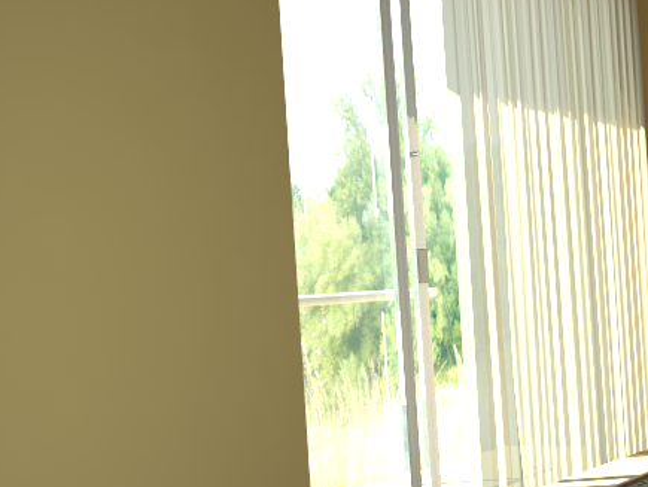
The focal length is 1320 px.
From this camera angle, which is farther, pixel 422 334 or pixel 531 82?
pixel 531 82

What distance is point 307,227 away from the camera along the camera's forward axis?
3.93 metres

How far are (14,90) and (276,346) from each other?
1.04 metres

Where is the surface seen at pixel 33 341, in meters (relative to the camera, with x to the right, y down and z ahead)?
(-0.61, 0.21, 2.78)

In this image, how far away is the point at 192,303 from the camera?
3.21 m

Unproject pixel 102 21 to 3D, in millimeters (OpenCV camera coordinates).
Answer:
(-504, -504, 3028)

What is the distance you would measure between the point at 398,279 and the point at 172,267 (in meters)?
1.31

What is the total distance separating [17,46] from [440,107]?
503cm

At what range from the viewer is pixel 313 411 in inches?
153

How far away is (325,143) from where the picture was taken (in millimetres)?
4040

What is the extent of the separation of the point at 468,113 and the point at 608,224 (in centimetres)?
116

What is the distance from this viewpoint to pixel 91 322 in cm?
293

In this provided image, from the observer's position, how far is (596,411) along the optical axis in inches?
200

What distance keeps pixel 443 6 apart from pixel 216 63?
1185 millimetres

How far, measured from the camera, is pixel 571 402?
4845 mm

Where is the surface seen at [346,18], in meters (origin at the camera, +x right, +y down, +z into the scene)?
(0.07, -0.71, 4.19)

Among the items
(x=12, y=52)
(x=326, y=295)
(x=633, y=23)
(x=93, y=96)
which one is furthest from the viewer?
(x=633, y=23)

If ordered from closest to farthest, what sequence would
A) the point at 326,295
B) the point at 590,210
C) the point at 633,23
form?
1. the point at 326,295
2. the point at 590,210
3. the point at 633,23

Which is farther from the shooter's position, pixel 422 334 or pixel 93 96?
pixel 422 334

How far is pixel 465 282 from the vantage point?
427 cm

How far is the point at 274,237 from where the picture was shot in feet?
11.5

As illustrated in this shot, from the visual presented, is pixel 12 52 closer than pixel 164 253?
Yes

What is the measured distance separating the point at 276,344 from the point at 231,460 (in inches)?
13.8
